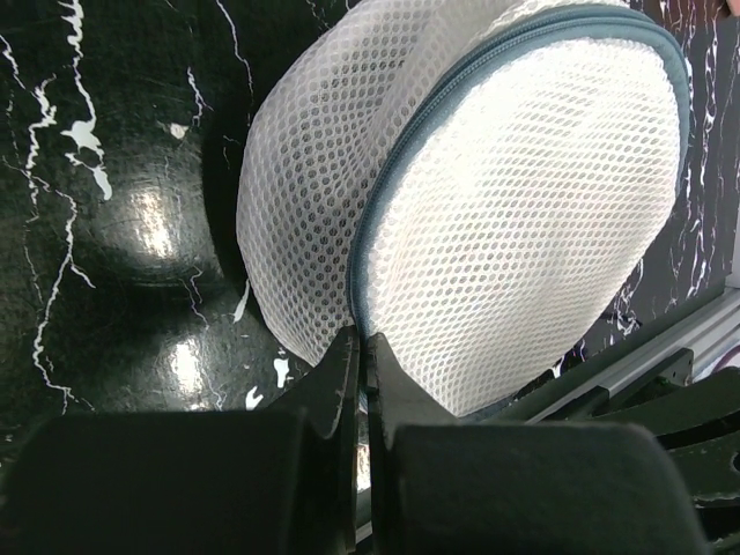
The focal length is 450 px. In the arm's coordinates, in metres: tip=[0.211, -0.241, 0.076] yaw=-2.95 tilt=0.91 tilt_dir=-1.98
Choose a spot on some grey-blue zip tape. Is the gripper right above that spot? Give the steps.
Grey-blue zip tape: pixel (574, 22)
Spot straight below the gripper: (278, 304)
Offset right in the picture ≈ 0.036 m
Offset up in the picture ≈ 0.094 m
Picture right, in the arm's axes = (cos(yaw), sin(yaw)) = (cos(-2.95), sin(-2.95)) = (-0.982, -0.190)
Picture up, in the arm's axes = (-sin(yaw), cos(yaw)) = (0.190, -0.982)
Move = offset right × picture right + offset up × picture up = 0.036 × (-0.982, -0.190) + 0.094 × (0.190, -0.982) = (-0.017, -0.099) m
New position = tip + move = (0.211, -0.241) + (-0.017, -0.099) = (0.194, -0.340) m
Distance to move = √((-0.017)² + (-0.099)²) = 0.100 m
Lined up (within 0.02 m)? 0.100 ≥ 0.02, so no
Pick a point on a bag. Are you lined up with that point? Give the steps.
Bag: pixel (460, 170)
Spot straight below the gripper: (278, 304)
Offset right in the picture ≈ 0.019 m
Offset up in the picture ≈ 0.054 m
Picture right, in the arm's axes = (cos(yaw), sin(yaw)) = (cos(-2.95), sin(-2.95)) = (-0.982, -0.190)
Picture up, in the arm's axes = (-sin(yaw), cos(yaw)) = (0.190, -0.982)
Move = offset right × picture right + offset up × picture up = 0.019 × (-0.982, -0.190) + 0.054 × (0.190, -0.982) = (-0.008, -0.057) m
New position = tip + move = (0.211, -0.241) + (-0.008, -0.057) = (0.203, -0.298) m
Distance to move = √((-0.008)² + (-0.057)²) = 0.058 m
Lined up (within 0.02 m)? 0.058 ≥ 0.02, so no
